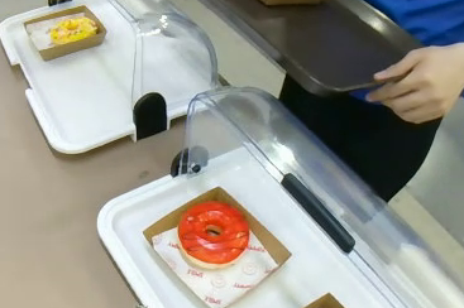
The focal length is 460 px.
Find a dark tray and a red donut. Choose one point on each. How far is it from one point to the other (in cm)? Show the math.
Dark tray: pixel (331, 44), depth ≈ 61.6 cm
Red donut: pixel (213, 229), depth ≈ 57.0 cm
Offset across the image ≈ 30.0 cm
Depth offset = 61.6 - 57.0 = 4.6 cm
Distance = sqrt(offset across the image^2 + depth offset^2) = sqrt(30.0^2 + 4.6^2) = 30.4 cm
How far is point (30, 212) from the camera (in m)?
0.570
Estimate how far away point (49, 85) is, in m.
0.726
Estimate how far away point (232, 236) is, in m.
0.564
